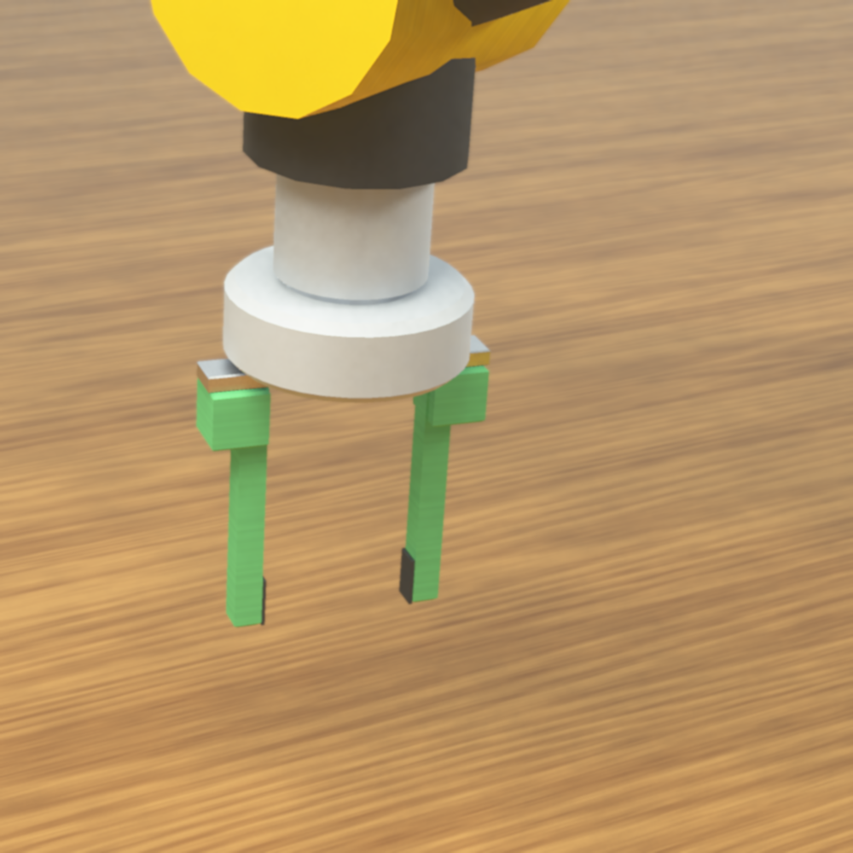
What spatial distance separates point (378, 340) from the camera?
2.280ft

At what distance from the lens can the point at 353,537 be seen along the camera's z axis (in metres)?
1.080

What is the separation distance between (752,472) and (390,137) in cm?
54.4

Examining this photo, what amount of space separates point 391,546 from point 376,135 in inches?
16.75

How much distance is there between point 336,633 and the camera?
0.970m

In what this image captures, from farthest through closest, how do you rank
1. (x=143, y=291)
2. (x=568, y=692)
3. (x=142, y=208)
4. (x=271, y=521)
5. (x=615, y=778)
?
(x=142, y=208)
(x=143, y=291)
(x=271, y=521)
(x=568, y=692)
(x=615, y=778)

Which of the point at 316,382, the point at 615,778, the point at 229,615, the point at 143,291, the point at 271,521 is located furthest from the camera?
the point at 143,291

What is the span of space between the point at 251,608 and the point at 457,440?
0.467 meters

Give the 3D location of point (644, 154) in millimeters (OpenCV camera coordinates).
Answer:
(199, -248, 1980)

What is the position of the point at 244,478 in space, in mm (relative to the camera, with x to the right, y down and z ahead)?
(-62, 18, 741)

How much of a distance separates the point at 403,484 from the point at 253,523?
405 millimetres

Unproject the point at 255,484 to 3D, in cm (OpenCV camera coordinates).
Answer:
(-5.9, 2.0, 74.3)

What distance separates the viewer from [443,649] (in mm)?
953

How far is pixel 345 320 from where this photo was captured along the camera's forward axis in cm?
69.6

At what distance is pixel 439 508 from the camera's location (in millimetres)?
776

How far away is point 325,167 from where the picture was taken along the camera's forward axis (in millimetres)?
676

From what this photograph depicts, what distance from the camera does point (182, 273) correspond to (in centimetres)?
157.4

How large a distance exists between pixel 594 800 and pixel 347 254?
0.250m

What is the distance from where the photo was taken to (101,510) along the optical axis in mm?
1116

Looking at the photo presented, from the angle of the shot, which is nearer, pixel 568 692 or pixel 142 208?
pixel 568 692

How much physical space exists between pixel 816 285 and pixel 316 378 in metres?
0.902
